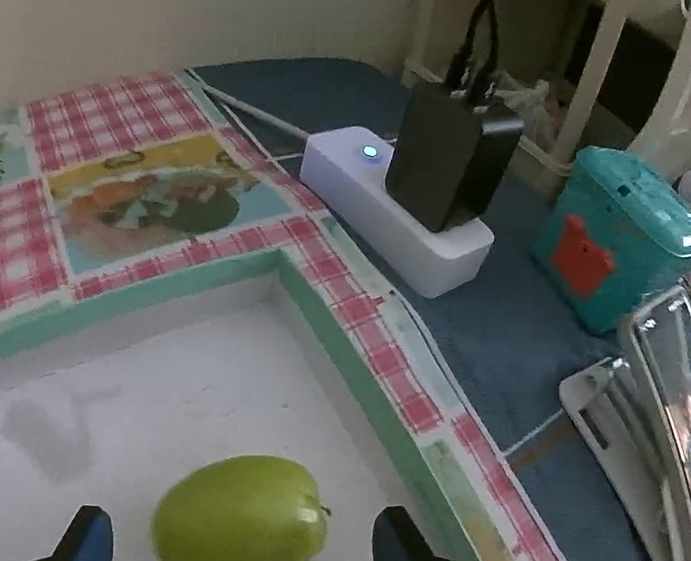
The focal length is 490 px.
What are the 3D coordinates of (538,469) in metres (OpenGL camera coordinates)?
(0.087, -0.075, -0.187)

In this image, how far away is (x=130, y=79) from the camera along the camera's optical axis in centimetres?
35.0

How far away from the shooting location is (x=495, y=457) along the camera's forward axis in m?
0.186

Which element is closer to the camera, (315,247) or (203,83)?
(315,247)

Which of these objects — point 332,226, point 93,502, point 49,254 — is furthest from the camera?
point 332,226

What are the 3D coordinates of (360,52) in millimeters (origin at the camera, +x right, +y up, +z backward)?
(27, 245, -480)

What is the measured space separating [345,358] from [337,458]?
0.118ft

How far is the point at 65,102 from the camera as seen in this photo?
1.043ft

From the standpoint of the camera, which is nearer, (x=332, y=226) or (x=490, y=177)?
(x=490, y=177)

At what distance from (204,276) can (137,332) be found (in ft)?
0.113

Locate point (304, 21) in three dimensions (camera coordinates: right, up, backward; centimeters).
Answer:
(-2.5, 25.5, -42.5)

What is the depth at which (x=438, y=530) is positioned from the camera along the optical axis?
0.456 feet

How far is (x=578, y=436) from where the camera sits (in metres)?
0.205

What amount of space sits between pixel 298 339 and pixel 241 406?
36mm

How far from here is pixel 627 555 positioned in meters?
0.167

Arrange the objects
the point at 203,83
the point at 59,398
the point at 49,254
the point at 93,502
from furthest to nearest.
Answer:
the point at 203,83 > the point at 49,254 > the point at 59,398 > the point at 93,502

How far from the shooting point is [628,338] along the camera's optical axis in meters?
0.179

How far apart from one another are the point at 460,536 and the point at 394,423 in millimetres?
43

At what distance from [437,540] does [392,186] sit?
164 millimetres

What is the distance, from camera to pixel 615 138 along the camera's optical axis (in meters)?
0.580

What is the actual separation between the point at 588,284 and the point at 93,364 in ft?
0.829

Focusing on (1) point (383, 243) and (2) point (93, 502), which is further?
(1) point (383, 243)

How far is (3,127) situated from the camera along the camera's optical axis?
0.952ft
